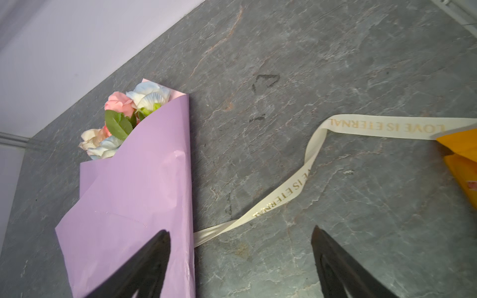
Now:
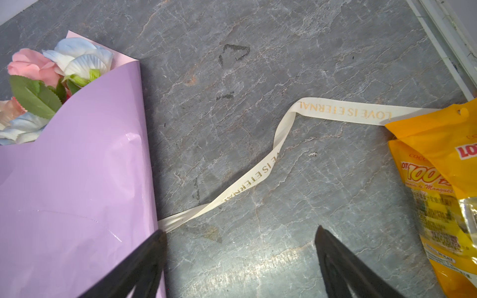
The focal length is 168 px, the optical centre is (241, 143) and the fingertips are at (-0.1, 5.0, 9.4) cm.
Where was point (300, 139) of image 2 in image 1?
[333, 156]
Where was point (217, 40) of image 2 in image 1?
[251, 72]
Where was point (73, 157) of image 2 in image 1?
[135, 170]
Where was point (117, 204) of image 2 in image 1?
[162, 212]
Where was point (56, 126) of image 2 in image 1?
[127, 146]
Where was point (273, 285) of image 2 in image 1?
out of view
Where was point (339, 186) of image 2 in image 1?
[384, 209]
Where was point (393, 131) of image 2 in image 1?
[448, 145]
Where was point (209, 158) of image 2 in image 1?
[241, 174]
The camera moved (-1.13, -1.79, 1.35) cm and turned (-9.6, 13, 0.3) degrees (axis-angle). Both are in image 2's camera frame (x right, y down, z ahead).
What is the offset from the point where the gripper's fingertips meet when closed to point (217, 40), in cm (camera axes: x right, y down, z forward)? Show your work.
Match in image 1: (251, 72)
Lens distortion: small
Corrected for the turn = (251, 72) rotated by (9.6, -13, -0.3) degrees = (211, 35)
Shift in x = 211 - 217 = -6 px, too small to triangulate
Depth ~ 26.0 cm
Right of the camera ~ -3.6 cm
Down from the camera ~ -15.0 cm
Offset = (right, down, depth) - fingertips = (-3.6, -15.0, 26.0) - (-0.1, 5.0, 9.4) = (-3.5, -20.0, 16.6) cm
Between the fingers? no
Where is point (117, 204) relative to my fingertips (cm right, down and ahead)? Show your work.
Match in image 1: (162, 212)
Lens distortion: small, but non-square pixels can throw off triangulation
Depth ~ 22.3 cm
Right of the camera ~ -16.5 cm
Down from the camera ~ 7.7 cm
Offset = (right, down, depth) - fingertips = (-16.5, 7.7, 22.3) - (-0.1, 5.0, 9.4) = (-16.4, 2.7, 12.9) cm
Between the fingers? no
